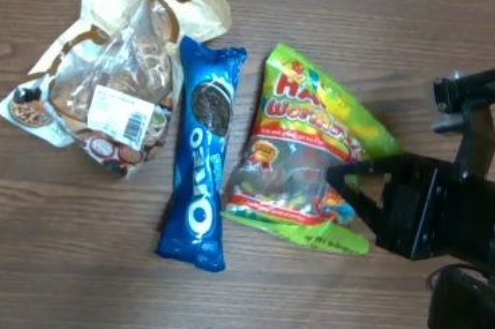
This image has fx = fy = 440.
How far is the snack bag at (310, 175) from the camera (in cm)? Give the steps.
True size ≈ 14.0 cm
Opposite edges: (291, 238), (339, 87)
Size in pixels = √((339 − 291)² + (238 − 87)²) = 158 px
Distance = focal length × true size / size in pixels = 440 × 14.0 / 158 = 39.0 cm
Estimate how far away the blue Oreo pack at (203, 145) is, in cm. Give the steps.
True size ≈ 18.0 cm
Opposite edges: (190, 262), (214, 50)
Size in pixels = √((214 − 190)² + (262 − 50)²) = 213 px
Distance = focal length × true size / size in pixels = 440 × 18.0 / 213 = 37.2 cm
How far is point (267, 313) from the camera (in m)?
0.40
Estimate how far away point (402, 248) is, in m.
0.29
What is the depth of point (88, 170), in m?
0.40
